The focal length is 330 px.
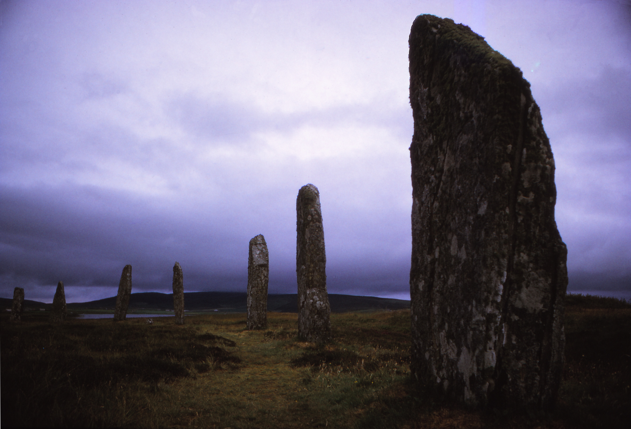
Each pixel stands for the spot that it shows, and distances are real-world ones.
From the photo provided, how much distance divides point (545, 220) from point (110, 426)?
208 inches

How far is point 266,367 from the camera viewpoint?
27.9 feet

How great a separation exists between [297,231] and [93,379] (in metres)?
8.75

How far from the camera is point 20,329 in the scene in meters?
12.4

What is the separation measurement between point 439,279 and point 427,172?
1.74 meters

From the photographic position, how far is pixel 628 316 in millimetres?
9242

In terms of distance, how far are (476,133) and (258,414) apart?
5.23 meters

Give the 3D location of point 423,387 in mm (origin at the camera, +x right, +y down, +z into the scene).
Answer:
(1611, 2585, 4898)

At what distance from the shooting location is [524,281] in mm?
3953

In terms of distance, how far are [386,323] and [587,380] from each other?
1555cm

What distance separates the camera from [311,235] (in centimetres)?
1243

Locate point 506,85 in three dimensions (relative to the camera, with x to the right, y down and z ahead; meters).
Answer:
(2.41, -1.62, 4.14)

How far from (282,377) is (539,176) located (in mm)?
6382

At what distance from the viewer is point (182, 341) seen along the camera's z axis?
10.6m

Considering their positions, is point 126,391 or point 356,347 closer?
point 126,391

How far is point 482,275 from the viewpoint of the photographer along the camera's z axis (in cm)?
404

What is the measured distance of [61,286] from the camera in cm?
2183

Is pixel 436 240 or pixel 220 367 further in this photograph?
pixel 220 367

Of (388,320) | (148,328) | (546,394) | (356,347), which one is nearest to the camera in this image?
(546,394)

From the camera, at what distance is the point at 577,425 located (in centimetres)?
351

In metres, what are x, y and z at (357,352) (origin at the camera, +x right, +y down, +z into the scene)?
(1.23, 4.01, 9.56)

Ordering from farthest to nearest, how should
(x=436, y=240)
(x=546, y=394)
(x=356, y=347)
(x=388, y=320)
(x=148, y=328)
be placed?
(x=388, y=320), (x=148, y=328), (x=356, y=347), (x=436, y=240), (x=546, y=394)
